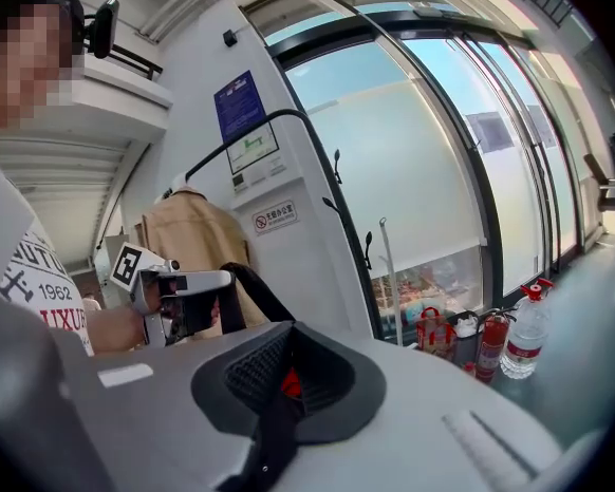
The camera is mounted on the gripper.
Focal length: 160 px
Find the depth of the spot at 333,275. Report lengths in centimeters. 76.8 cm
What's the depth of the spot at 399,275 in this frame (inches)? 45.6 in
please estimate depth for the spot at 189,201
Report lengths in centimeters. 63.7 cm
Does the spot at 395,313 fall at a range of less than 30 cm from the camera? no
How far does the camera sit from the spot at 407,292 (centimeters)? 116.3 cm
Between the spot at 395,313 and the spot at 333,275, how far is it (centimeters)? 42.8 cm
